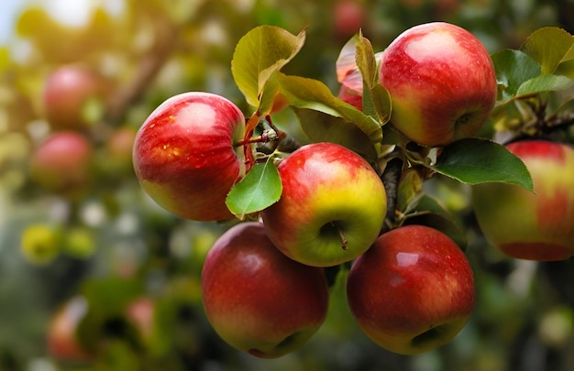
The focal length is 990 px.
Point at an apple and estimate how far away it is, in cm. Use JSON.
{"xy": [261, 294], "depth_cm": 60.0}
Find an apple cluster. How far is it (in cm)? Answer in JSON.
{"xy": [323, 210], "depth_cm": 55.2}
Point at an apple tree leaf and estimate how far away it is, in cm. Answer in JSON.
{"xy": [482, 163], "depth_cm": 58.6}
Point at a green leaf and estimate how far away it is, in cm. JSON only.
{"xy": [328, 104], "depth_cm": 58.5}
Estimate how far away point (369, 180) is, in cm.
56.1
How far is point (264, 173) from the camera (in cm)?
56.2
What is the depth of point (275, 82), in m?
0.585
